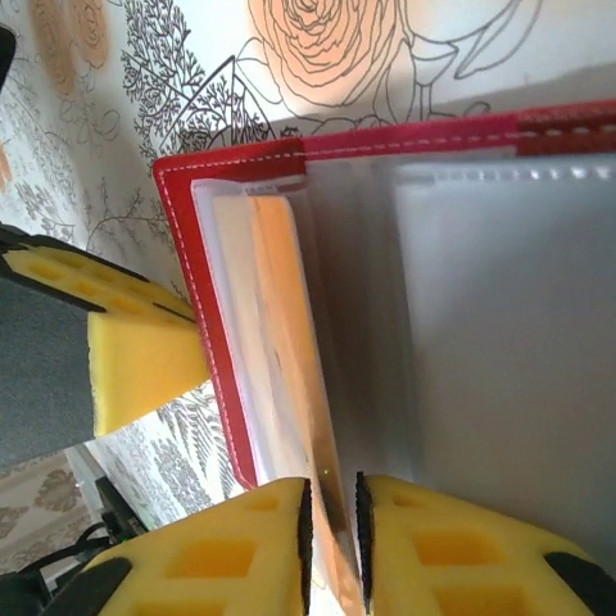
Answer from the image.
[INFO] up-down alignment to the yellow credit card @ (286, 322), tool frame: up: 34 millimeters
[INFO] remaining fingertip advance to the yellow credit card @ (286, 322): 5 millimeters
[INFO] TCP lateral offset to the yellow credit card @ (286, 322): left: 8 millimeters
